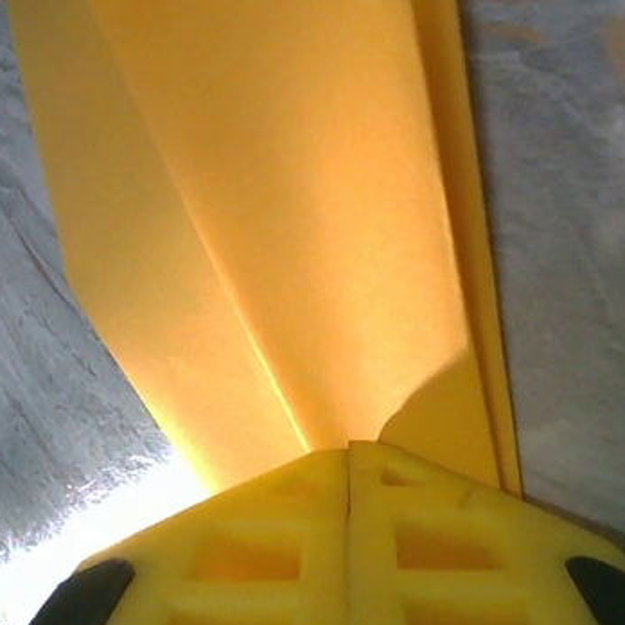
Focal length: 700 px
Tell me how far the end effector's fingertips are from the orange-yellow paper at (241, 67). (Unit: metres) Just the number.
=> 0.056
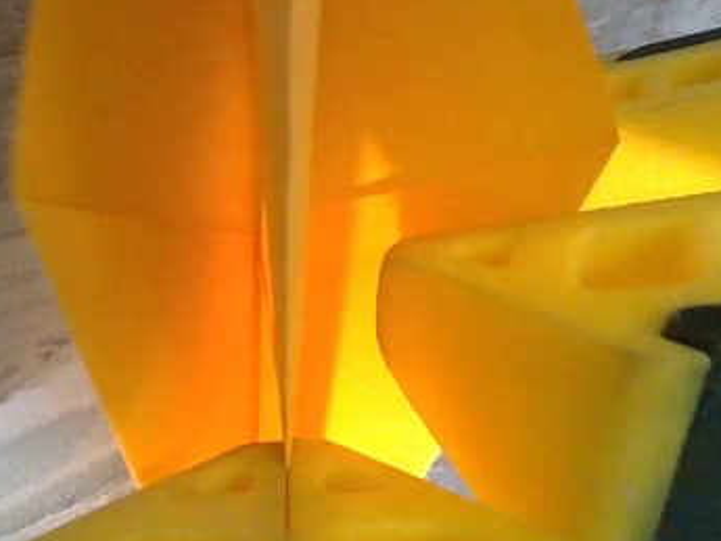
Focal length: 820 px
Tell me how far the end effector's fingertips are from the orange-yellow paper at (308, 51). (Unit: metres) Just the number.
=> 0.049
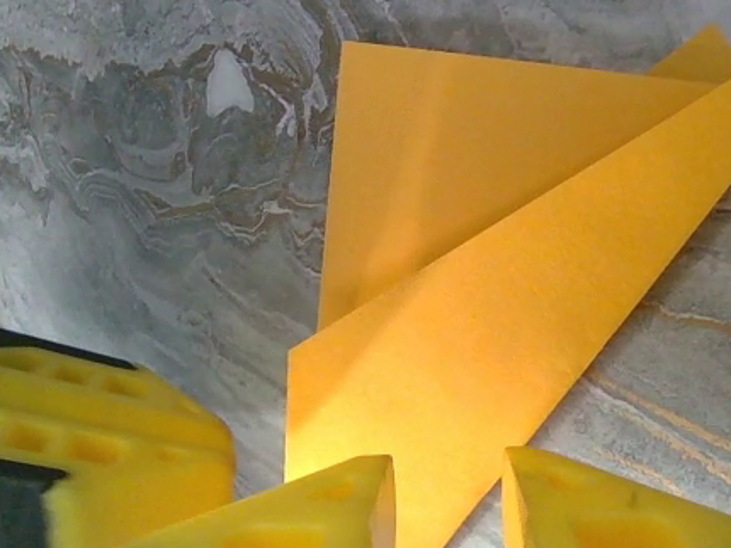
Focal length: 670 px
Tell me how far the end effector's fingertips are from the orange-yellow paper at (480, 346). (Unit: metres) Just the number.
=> 0.032
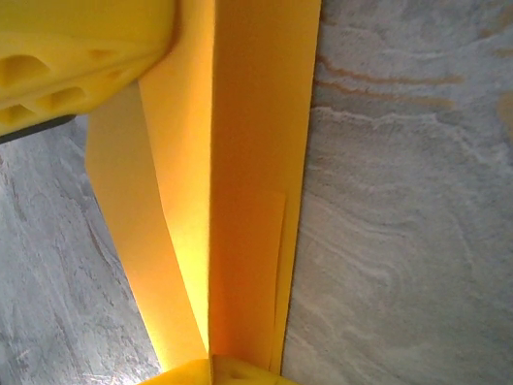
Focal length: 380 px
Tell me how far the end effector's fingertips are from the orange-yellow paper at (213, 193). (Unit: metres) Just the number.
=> 0.046
